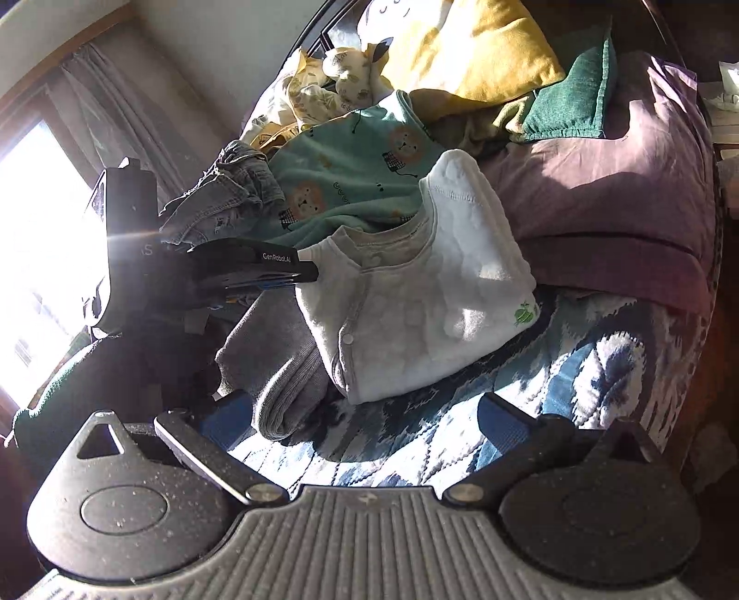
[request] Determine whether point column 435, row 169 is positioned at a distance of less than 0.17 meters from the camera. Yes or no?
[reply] No.
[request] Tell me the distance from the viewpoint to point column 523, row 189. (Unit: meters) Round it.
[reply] 0.28 meters.
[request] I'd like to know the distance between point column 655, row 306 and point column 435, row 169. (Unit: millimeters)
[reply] 205 millimeters.
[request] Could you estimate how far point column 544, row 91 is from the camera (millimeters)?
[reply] 288 millimeters.
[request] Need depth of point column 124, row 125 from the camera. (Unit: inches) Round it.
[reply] 52 inches.
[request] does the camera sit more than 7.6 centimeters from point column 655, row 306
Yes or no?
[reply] Yes.
